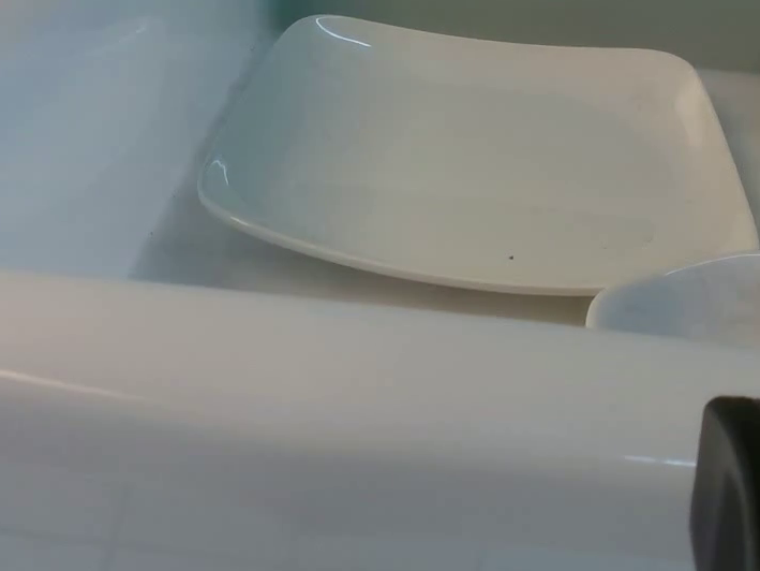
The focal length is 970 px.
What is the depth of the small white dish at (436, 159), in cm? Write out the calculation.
Real size ≈ 26.2 cm
Edge pixels: (218, 132), (742, 189)
Size in the image = √((742 − 218)² + (189 − 132)²) = 527 px
Depth = focal length × real size / size in the image = 970 × 26.2 / 527 = 48.2 cm
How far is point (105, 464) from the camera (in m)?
0.143
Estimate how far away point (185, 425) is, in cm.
13.8
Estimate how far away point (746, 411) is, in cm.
10.9
